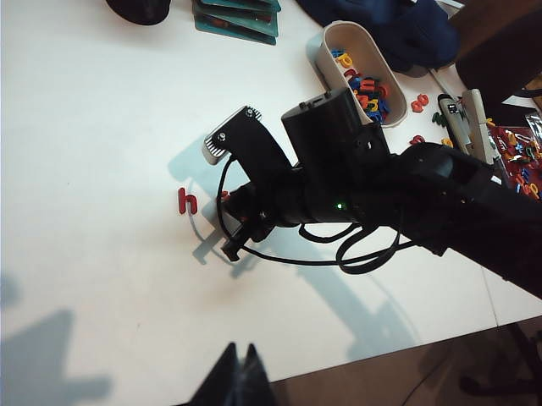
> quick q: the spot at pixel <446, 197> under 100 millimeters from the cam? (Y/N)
N
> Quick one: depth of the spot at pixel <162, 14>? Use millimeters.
521
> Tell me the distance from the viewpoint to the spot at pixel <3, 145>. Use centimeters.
39.2
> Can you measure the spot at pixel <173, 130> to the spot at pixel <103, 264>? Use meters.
0.182
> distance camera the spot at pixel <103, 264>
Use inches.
15.8
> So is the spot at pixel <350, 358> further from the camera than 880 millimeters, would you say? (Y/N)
N
